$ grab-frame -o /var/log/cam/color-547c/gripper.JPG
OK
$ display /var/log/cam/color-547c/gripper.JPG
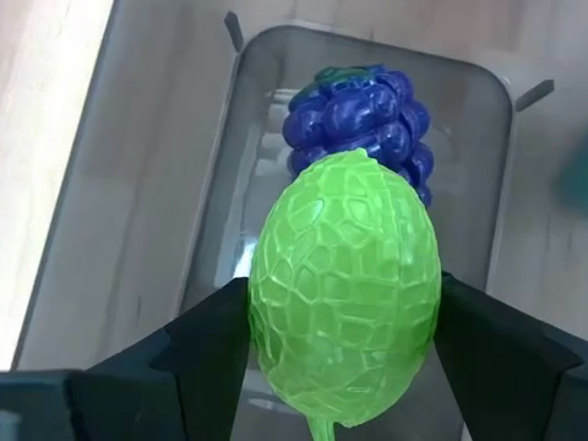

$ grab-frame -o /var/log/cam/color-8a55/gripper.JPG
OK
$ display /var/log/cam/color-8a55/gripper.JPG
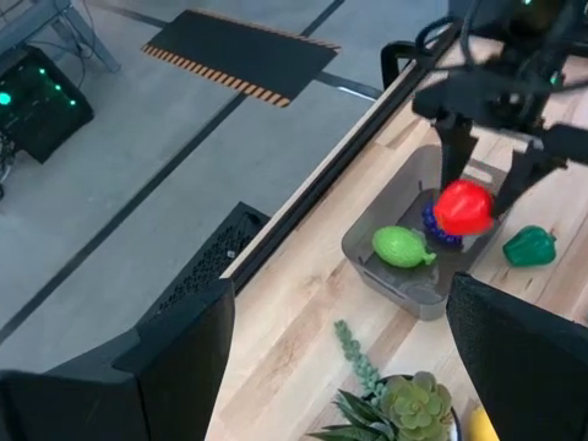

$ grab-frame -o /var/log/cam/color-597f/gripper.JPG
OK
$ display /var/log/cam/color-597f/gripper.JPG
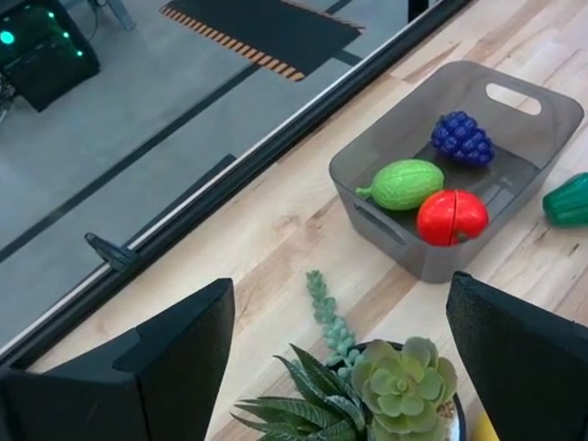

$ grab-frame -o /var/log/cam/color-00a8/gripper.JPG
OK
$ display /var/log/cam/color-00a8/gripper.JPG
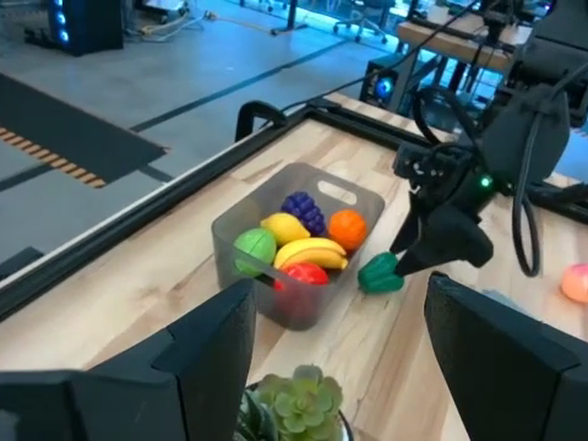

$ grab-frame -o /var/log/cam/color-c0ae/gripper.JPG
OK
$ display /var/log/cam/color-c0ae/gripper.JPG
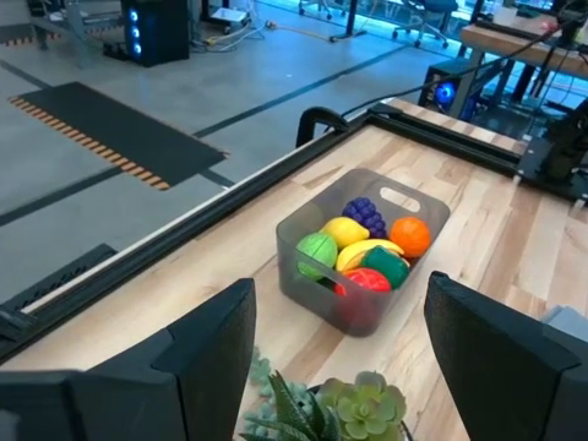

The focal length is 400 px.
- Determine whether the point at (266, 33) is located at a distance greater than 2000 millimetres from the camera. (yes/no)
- yes
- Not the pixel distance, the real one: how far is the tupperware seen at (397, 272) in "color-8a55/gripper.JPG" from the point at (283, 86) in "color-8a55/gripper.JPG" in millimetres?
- 1867 millimetres
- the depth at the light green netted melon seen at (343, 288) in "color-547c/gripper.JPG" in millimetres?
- 80 millimetres
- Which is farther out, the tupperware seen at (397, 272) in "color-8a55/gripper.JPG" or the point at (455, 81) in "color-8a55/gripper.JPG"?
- the tupperware seen at (397, 272) in "color-8a55/gripper.JPG"
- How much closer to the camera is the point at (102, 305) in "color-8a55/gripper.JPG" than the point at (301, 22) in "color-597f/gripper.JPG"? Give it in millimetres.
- 524 millimetres
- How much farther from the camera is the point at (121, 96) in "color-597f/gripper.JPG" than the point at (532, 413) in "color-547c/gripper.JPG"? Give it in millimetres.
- 2227 millimetres
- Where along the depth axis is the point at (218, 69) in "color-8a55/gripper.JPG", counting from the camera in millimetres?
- 2473 millimetres
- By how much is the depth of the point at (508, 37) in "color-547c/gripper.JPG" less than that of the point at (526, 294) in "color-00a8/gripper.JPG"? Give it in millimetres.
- 349 millimetres
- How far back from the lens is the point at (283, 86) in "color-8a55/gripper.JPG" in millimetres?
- 2194 millimetres
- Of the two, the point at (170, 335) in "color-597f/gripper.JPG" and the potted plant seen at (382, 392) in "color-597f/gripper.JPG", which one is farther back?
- the potted plant seen at (382, 392) in "color-597f/gripper.JPG"
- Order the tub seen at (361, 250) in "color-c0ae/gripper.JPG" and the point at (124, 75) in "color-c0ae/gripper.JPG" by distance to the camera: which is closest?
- the tub seen at (361, 250) in "color-c0ae/gripper.JPG"
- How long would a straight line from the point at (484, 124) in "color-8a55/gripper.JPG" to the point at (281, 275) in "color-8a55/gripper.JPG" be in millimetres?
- 328 millimetres
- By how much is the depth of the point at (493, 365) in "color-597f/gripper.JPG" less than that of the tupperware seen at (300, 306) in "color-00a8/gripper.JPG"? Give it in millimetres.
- 306 millimetres
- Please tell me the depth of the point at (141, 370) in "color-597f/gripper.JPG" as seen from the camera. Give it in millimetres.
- 60 millimetres
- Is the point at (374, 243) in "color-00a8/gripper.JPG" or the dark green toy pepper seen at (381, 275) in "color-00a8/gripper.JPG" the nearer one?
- the dark green toy pepper seen at (381, 275) in "color-00a8/gripper.JPG"
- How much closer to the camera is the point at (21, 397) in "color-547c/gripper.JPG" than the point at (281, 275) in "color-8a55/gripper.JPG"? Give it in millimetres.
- 538 millimetres
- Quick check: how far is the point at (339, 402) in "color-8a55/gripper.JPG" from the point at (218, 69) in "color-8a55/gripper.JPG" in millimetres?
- 2427 millimetres
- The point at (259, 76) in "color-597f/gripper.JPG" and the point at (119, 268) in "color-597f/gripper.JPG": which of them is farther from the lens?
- the point at (259, 76) in "color-597f/gripper.JPG"
